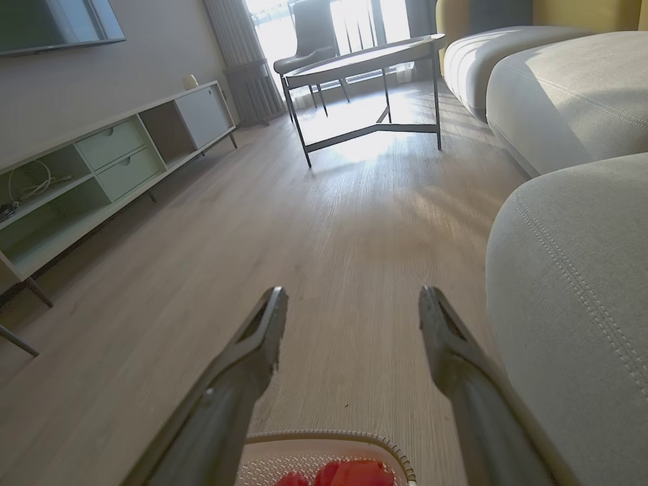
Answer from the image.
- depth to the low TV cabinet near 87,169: 1509 mm
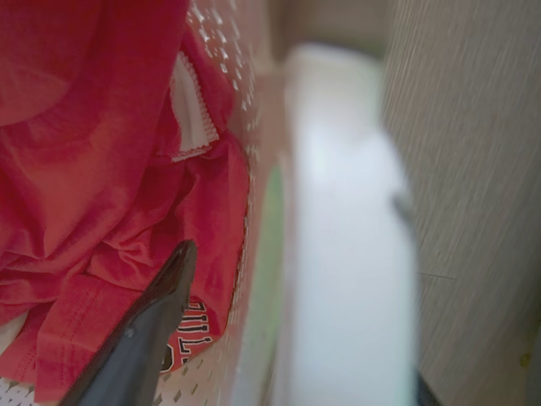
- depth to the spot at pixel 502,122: 156 mm
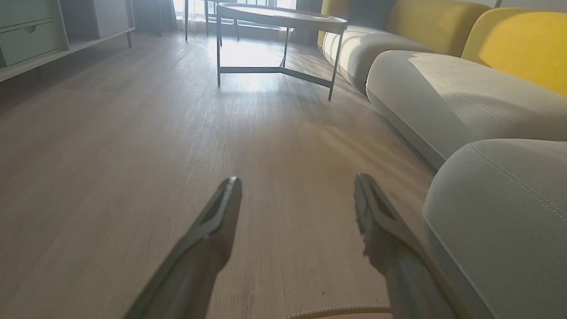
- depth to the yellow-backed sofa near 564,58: 1112 mm
